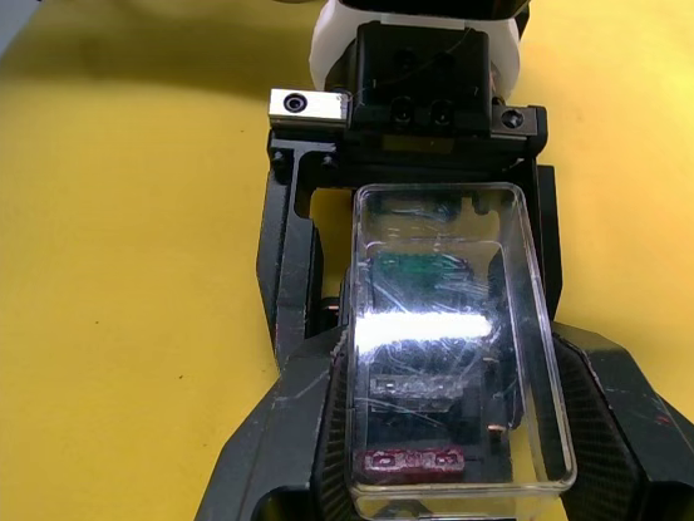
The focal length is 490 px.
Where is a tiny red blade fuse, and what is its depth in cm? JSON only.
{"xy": [398, 465], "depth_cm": 8.2}
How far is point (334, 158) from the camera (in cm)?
13.1
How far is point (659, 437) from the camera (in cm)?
6.3
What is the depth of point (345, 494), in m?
0.08
